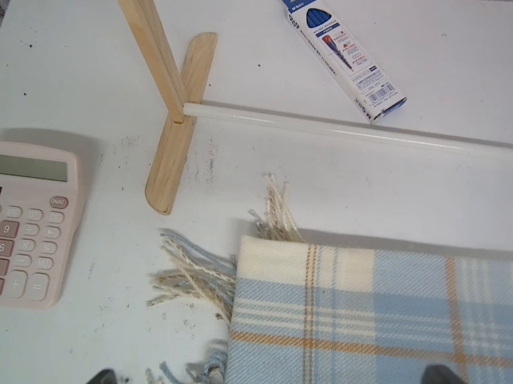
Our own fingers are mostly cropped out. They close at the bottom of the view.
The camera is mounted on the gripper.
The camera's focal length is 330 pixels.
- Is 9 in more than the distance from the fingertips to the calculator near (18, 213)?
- No.
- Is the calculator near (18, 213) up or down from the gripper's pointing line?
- Down.
